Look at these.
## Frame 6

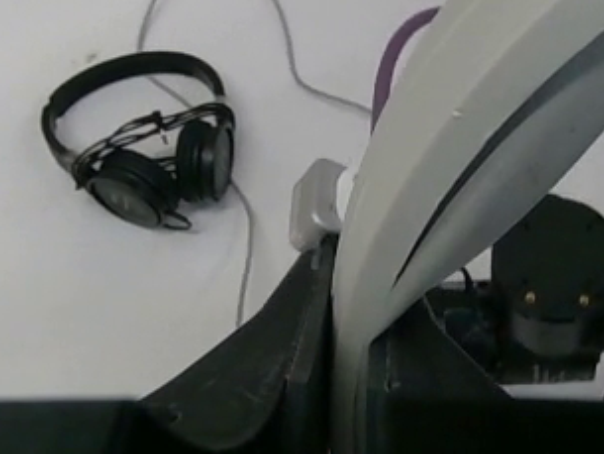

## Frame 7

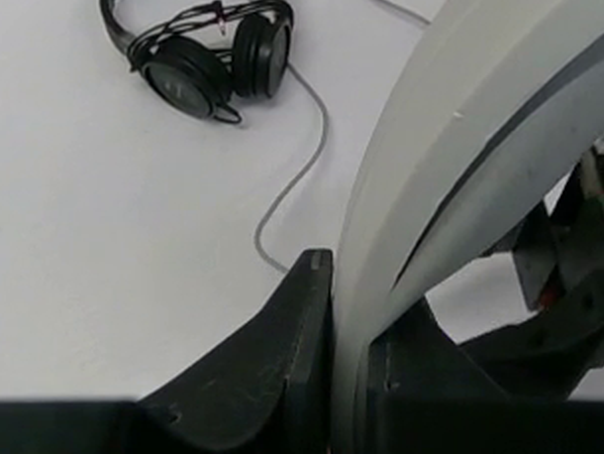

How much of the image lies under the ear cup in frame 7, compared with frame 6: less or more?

more

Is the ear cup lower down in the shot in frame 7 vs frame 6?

no

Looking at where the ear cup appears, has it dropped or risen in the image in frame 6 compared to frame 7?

dropped

